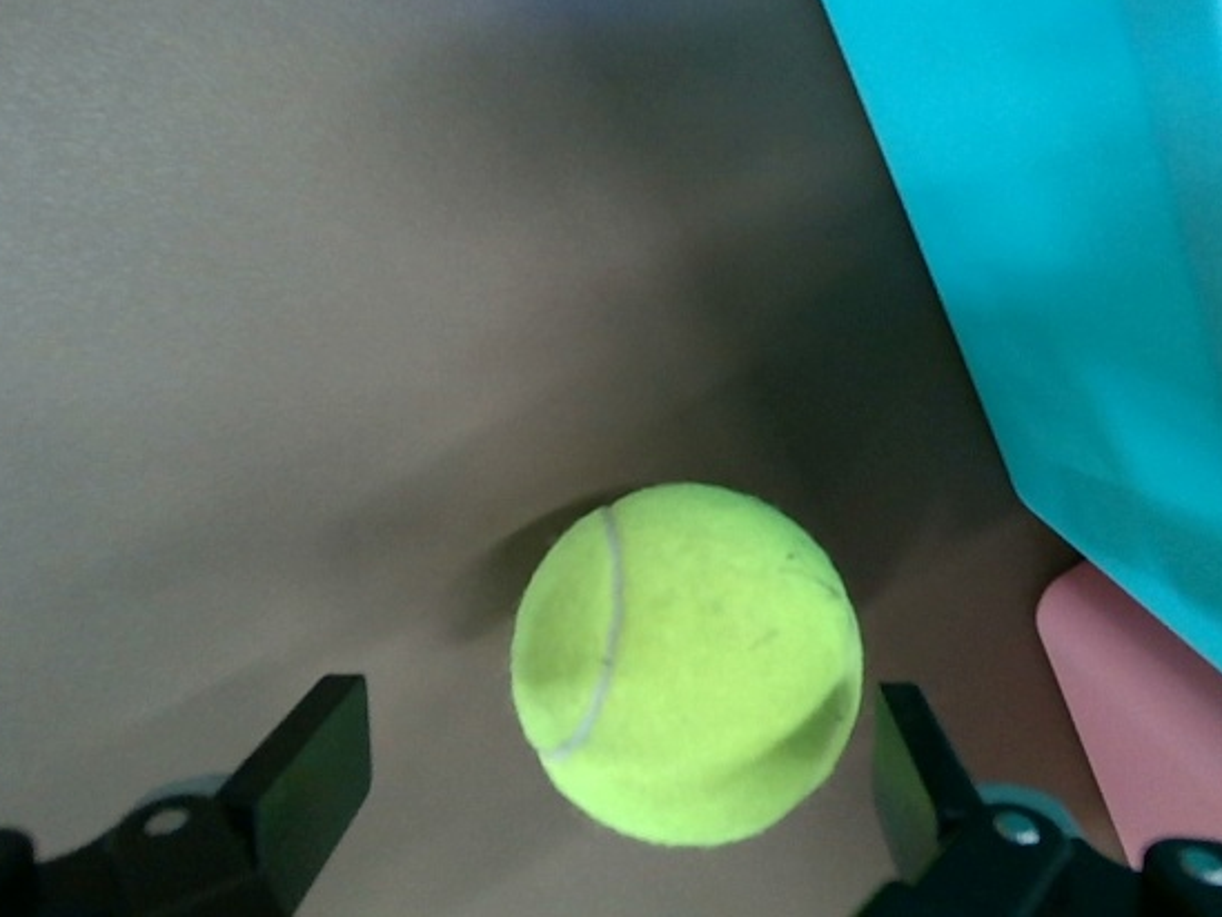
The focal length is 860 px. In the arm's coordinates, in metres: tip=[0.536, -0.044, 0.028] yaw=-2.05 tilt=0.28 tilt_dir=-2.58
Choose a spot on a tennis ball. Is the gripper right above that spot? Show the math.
Tennis ball: pixel (684, 662)
Spot straight below the gripper: (627, 699)
Offset right in the image ≈ 0.005 m
Offset up in the image ≈ 0.021 m
Image right, in the arm's axes = (cos(yaw), sin(yaw)) = (cos(-2.05), sin(-2.05)) = (-0.461, -0.887)
Image up, in the arm's axes = (-sin(yaw), cos(yaw)) = (0.887, -0.461)
Move = offset right × image right + offset up × image up = 0.005 × (-0.461, -0.887) + 0.021 × (0.887, -0.461) = (0.016, -0.014) m
Target = tip + move = (0.536, -0.044) + (0.016, -0.014) = (0.552, -0.058) m
Length of the move = √(0.016² + (-0.014)²) = 0.021 m
Lined up (within 0.02 m)? 0.021 ≥ 0.02, so no
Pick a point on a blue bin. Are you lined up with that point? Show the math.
Blue bin: pixel (1036, 228)
Spot straight below the gripper: (627, 699)
Offset right in the image ≈ 0.062 m
Offset up in the image ≈ 0.089 m
Image right, in the arm's axes = (cos(yaw), sin(yaw)) = (cos(-2.05), sin(-2.05)) = (-0.461, -0.887)
Image up, in the arm's axes = (-sin(yaw), cos(yaw)) = (0.887, -0.461)
Move = offset right × image right + offset up × image up = 0.062 × (-0.461, -0.887) + 0.089 × (0.887, -0.461) = (0.050, -0.096) m
Target = tip + move = (0.536, -0.044) + (0.050, -0.096) = (0.586, -0.140) m
Length of the move = √(0.050² + (-0.096)²) = 0.108 m
Lined up (within 0.02 m)? 0.108 ≥ 0.02, so no
